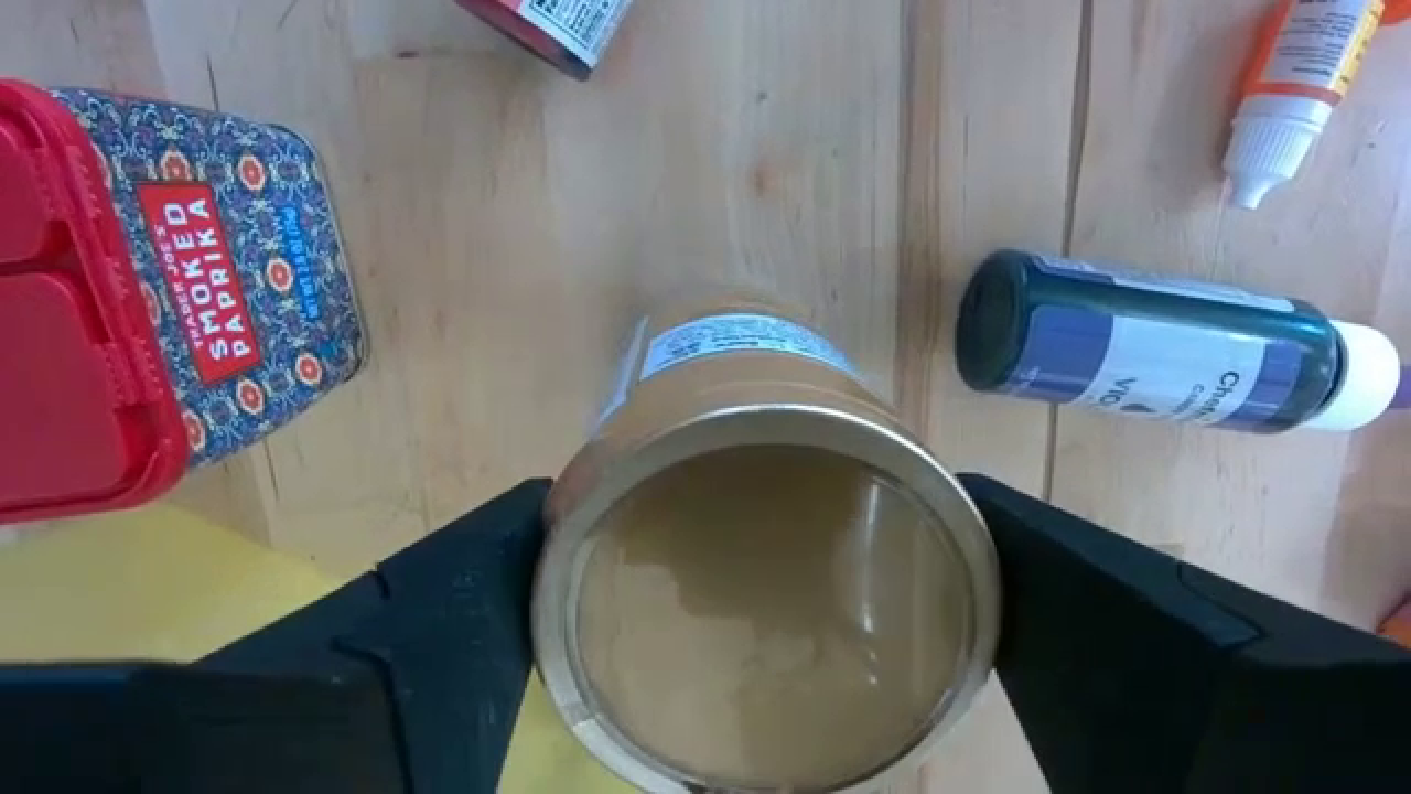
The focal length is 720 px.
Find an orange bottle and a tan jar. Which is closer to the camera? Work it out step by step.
Orange bottle: pixel (1315, 36), depth ≈ 15.8 cm
Tan jar: pixel (766, 587), depth ≈ 8.8 cm
Depths: 8.8 < 15.8
Closer to the camera: tan jar
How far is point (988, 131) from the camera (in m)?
0.18
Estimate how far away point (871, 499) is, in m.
0.08
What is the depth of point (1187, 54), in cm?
17.3
